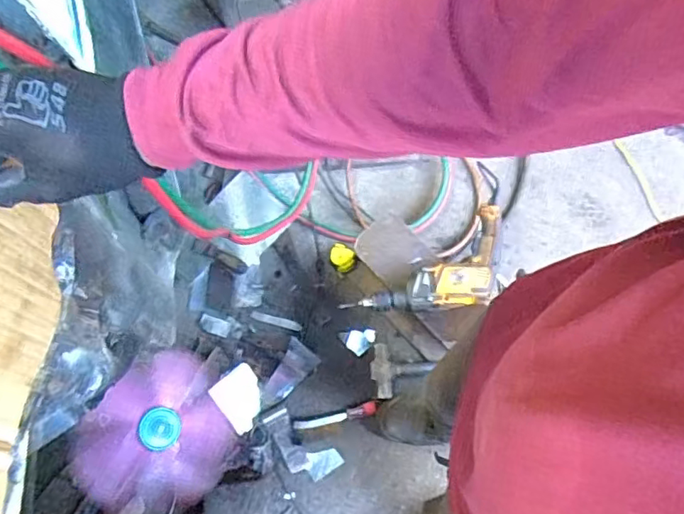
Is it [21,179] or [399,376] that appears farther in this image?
[399,376]

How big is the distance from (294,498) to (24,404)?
3.359 feet

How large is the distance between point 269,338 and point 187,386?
0.742 ft

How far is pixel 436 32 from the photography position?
1.001 ft

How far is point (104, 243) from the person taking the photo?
602 millimetres

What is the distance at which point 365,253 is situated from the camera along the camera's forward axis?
1.224 m

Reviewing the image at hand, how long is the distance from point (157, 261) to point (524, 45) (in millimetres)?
686

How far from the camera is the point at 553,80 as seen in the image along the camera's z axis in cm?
28.9

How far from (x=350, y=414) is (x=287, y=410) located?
14.9cm

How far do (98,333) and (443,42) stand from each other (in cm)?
41.3

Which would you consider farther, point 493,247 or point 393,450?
point 393,450

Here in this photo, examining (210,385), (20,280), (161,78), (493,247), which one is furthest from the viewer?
(210,385)

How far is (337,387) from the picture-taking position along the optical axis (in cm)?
136.4

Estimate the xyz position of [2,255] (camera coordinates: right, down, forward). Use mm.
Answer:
(-254, -1, 425)

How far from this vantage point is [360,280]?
1446 mm

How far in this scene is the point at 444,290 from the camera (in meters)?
1.126

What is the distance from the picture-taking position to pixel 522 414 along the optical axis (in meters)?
0.343

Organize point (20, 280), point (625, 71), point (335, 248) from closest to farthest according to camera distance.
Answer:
point (625, 71) < point (20, 280) < point (335, 248)

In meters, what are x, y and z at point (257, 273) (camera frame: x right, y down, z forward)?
(-0.217, 0.043, 1.454)

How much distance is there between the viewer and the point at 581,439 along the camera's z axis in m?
0.290

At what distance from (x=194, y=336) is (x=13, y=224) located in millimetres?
1006

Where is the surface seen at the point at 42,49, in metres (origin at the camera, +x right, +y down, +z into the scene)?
(-0.261, -0.181, 0.496)

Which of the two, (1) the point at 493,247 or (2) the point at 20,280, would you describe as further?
(1) the point at 493,247
